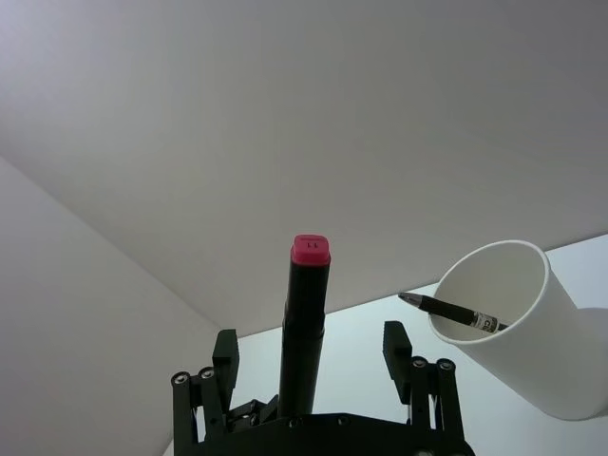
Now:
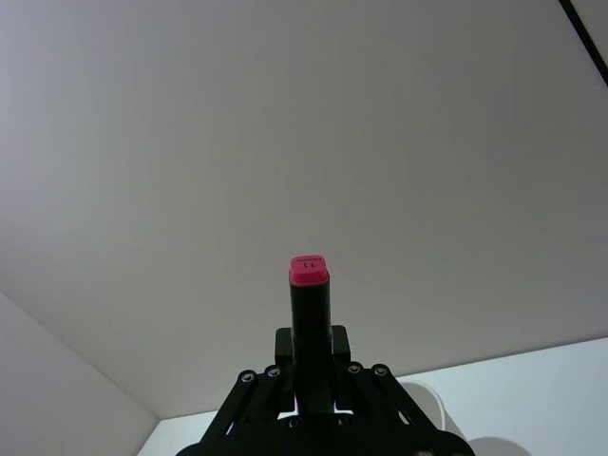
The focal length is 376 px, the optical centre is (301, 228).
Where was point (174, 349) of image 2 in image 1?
[243, 263]
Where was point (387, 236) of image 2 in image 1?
[463, 106]
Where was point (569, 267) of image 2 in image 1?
out of view
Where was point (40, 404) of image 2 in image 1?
[130, 318]
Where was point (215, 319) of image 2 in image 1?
[282, 227]
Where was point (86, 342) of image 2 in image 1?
[162, 266]
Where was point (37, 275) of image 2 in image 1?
[114, 201]
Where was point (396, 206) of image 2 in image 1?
[475, 67]
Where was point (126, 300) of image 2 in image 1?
[196, 217]
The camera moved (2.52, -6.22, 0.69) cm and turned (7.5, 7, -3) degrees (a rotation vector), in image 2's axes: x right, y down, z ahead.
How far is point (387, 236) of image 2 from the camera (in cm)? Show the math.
Match in image 1: (463, 106)
Lens distortion: small
With the camera's turn undone = (463, 106) rotated by (-7.5, -7, 3) degrees = (411, 169)
Shift in y = 169 - 236 = -67 px
Pixels from centre = 169 - 228 = -59 px
Depth = (focal length * move down - pixels from centre * move ahead) / shift = (376 * (-6.22) - (-59) * 0.69) / (-67) = (-2338.72 - (-40.71)) / (-67) = -2298.01 / (-67) = 34.3 cm
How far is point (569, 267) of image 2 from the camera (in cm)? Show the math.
Match in image 1: out of view, so can't triangulate
Depth by eye: about 29.4 cm
